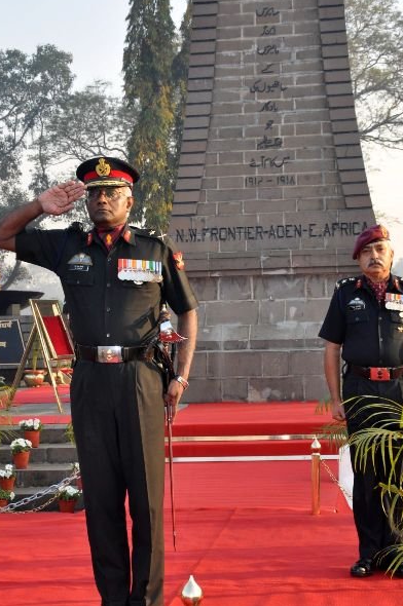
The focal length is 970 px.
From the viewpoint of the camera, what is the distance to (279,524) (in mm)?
6808

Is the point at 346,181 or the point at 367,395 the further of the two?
the point at 346,181

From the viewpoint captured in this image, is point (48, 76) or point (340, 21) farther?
point (48, 76)

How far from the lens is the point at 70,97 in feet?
147

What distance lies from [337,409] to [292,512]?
6.26ft

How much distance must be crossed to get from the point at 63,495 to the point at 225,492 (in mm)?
1412

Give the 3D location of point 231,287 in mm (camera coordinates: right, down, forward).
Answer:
(431, -226, 13740)

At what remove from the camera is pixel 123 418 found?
13.9 ft

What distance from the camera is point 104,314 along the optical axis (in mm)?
4292

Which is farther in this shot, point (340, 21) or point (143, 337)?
point (340, 21)

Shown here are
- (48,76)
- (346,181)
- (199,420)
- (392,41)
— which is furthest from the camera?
(48,76)

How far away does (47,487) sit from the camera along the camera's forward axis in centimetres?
843

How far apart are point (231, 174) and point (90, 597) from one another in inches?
372

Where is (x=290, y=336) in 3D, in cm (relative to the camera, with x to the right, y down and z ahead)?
(125, 47, 1354)

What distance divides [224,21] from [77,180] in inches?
401

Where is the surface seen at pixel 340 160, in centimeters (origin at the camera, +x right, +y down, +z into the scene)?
(195, -200, 1357)

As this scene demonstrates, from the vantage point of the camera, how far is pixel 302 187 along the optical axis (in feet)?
44.7

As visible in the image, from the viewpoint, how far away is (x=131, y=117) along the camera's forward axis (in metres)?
42.7

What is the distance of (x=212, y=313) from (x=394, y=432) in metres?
9.98

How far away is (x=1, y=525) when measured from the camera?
7259 mm

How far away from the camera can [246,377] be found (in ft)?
44.2

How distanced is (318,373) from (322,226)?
2.06 meters

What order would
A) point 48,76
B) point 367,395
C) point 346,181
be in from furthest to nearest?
point 48,76
point 346,181
point 367,395
